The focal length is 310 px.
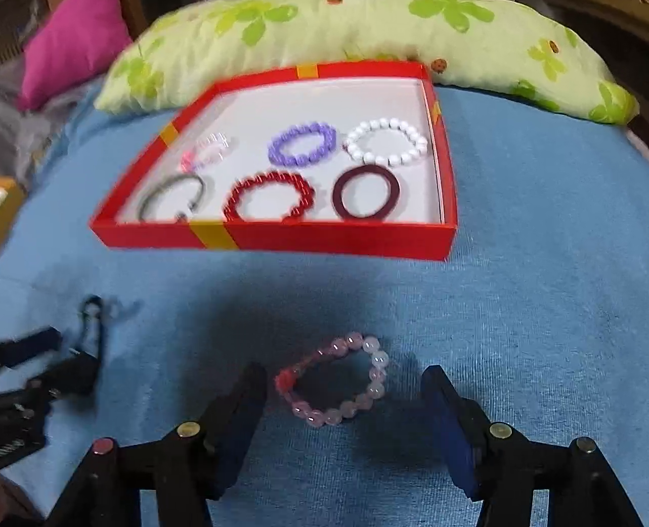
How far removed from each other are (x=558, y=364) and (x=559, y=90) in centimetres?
34.3

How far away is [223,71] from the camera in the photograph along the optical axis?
33.5 centimetres

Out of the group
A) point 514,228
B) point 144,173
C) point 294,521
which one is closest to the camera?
point 294,521

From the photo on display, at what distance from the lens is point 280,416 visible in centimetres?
13.0

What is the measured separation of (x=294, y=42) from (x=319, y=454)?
395 mm

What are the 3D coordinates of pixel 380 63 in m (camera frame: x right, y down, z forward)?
(0.061, -0.233, 0.302)

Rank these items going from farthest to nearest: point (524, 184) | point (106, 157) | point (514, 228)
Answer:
point (106, 157) > point (524, 184) > point (514, 228)

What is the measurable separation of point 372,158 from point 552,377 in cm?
18.5

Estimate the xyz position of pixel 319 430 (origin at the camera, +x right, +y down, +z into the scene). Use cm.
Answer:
(-0.3, 7.4, 12.4)

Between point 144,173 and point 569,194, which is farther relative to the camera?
point 144,173

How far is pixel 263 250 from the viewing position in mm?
187

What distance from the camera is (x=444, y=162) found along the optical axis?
0.185 m

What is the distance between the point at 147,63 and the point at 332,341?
471 millimetres

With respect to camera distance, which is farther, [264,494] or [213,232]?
[213,232]

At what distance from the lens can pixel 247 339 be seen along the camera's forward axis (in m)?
0.155

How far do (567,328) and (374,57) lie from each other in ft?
1.083

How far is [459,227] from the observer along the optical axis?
0.182 meters

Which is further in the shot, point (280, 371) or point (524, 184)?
point (524, 184)

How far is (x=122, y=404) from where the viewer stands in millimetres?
140

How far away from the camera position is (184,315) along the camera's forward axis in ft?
0.557

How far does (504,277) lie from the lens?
15.7 centimetres

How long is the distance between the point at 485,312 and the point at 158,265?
0.210m

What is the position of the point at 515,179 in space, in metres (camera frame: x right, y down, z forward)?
(0.149, -0.070, 0.207)
